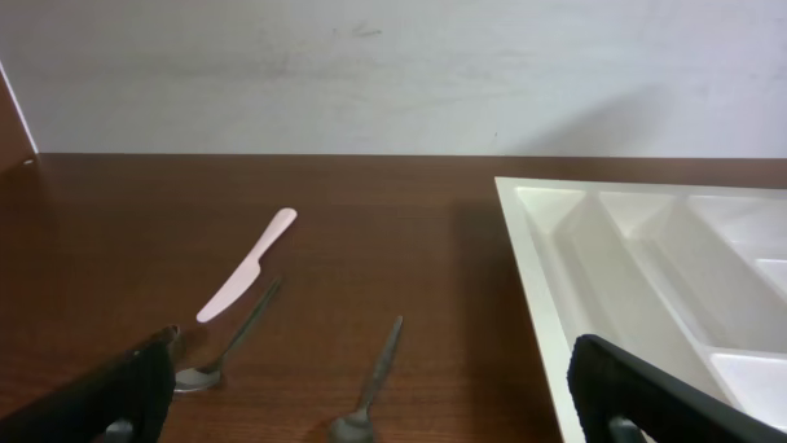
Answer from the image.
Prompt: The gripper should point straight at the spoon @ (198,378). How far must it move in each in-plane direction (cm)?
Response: 12 to the left, 15 down

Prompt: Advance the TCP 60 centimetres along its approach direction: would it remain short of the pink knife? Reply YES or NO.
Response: NO.

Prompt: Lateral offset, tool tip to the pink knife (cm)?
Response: 11 to the left

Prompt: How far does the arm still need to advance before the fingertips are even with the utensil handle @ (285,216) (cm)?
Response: 34

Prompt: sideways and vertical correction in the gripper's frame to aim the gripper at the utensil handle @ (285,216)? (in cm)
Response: 10 to the left, 14 down

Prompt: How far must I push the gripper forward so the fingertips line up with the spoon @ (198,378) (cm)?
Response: 13

